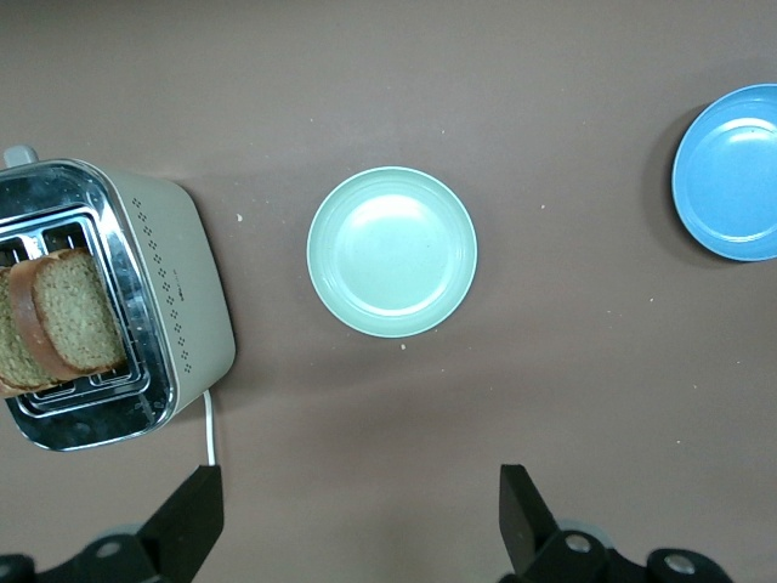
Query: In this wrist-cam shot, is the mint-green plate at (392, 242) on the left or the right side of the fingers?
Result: Right.
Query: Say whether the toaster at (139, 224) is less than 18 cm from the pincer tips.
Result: No.
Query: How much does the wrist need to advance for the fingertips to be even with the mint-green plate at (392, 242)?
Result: 41 cm.
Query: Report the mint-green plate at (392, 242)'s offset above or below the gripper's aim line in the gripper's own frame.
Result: Up by 9 cm.
